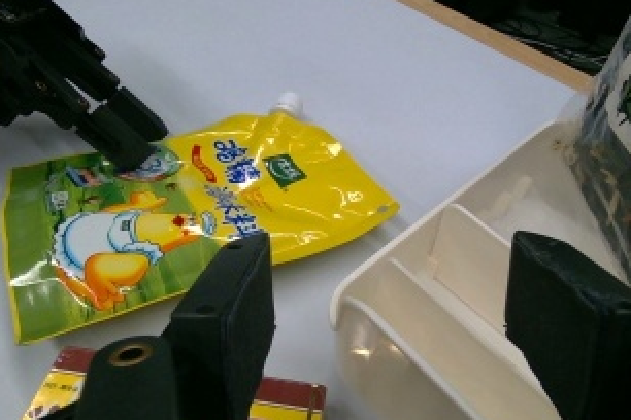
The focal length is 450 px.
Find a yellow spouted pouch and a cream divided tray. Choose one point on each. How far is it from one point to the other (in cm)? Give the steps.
Yellow spouted pouch: pixel (114, 235), depth ≈ 23.7 cm
Cream divided tray: pixel (409, 289), depth ≈ 19.8 cm
Gap across the image ≈ 15.3 cm
Depth gap = 23.7 - 19.8 = 3.9 cm
Distance = sqrt(gap across the image^2 + depth gap^2) = sqrt(15.3^2 + 3.9^2) = 15.8 cm
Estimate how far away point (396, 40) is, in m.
0.438
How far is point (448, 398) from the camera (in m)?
0.133
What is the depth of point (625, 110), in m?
0.219
